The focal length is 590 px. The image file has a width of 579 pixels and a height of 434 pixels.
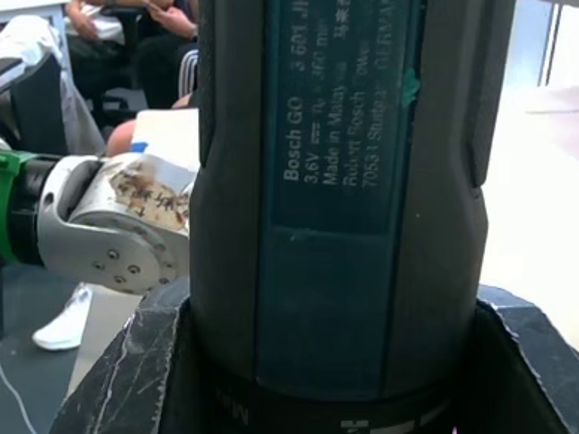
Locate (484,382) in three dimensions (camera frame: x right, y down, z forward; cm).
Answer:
(2.5, 2.1, 7.4)

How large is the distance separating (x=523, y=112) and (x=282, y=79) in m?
0.65

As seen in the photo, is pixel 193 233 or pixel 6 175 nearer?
pixel 193 233

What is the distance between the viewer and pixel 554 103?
2.238ft

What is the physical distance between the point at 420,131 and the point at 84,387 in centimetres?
4.6

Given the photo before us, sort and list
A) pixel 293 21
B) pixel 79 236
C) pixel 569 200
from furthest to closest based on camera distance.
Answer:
1. pixel 569 200
2. pixel 79 236
3. pixel 293 21

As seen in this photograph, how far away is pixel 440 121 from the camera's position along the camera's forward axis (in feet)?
0.20

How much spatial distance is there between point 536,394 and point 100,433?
46 mm

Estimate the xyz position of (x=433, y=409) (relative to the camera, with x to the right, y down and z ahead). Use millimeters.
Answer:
(18, 25, 75)

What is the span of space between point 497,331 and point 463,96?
3.0 cm

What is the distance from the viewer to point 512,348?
69mm

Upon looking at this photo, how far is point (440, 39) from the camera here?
2.33 inches

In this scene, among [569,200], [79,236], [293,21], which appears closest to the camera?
[293,21]

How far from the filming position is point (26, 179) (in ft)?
0.86

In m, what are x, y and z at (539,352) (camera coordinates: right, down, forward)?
(0.029, 0.016, 0.067)

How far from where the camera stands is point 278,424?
0.07 meters

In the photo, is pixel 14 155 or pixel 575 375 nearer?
pixel 575 375

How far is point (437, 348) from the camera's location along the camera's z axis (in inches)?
2.77

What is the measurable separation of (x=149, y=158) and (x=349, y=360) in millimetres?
212

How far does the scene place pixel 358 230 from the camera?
0.207 feet

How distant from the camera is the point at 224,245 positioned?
0.07 metres
